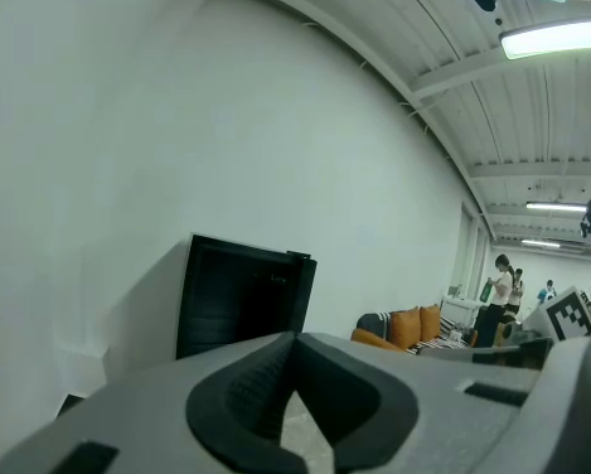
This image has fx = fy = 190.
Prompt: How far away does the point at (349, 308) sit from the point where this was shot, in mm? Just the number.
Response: 1352

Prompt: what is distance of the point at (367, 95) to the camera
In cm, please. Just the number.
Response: 145.6

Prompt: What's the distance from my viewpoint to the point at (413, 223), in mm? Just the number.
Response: 1805

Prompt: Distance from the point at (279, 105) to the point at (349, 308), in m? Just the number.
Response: 1.478

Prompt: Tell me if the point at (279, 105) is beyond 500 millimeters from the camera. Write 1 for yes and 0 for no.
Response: 1

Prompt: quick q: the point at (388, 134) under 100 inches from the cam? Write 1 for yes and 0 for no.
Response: 1

